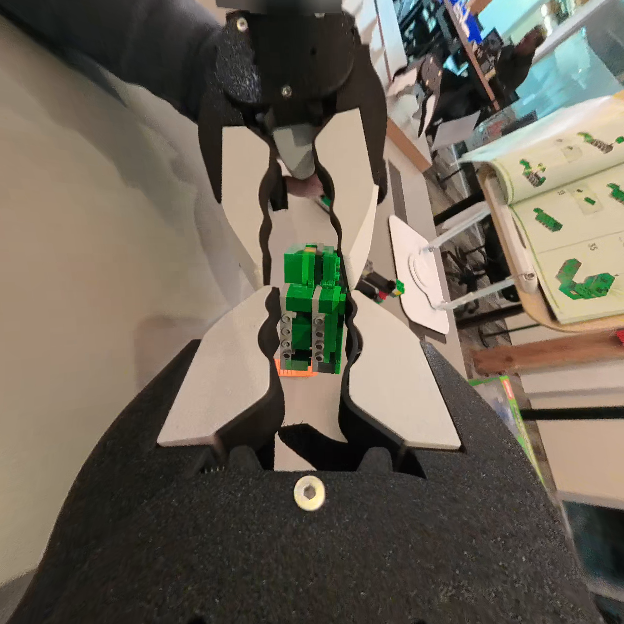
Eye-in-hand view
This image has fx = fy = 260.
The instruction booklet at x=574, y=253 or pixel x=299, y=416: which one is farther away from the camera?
the instruction booklet at x=574, y=253
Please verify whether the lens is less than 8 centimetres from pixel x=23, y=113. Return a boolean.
false
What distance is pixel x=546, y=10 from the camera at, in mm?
~4023 millimetres
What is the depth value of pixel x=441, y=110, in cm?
~282.1 centimetres
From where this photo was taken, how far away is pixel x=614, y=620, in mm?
~1615 millimetres
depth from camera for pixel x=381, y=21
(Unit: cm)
~89.9 centimetres
